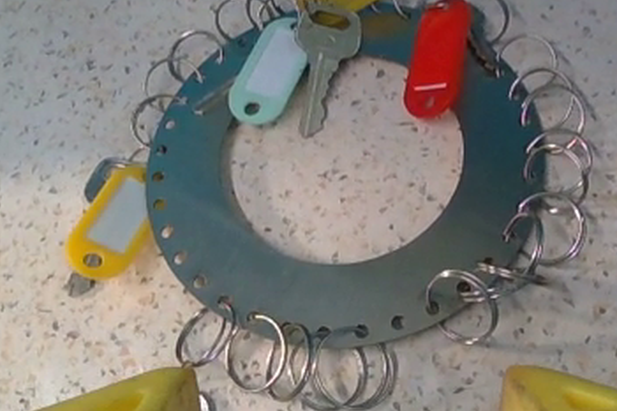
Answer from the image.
Prompt: If the arm swaps the places of the yellow tag near (103, 244) and the silver key near (327, 46), which way does the silver key near (327, 46) travel in the image, right or left?
a) left
b) right
Response: a

Prompt: If you faced the camera, which of your ears, right or left, would be nearer to the yellow tag near (103, 244)?
a) left
b) right
Response: b

Prompt: Suppose the silver key near (327, 46) was accidentally set down in the red key near (432, 90)'s spot. To return it, should it go left or right in this view?
a) right
b) left
Response: b

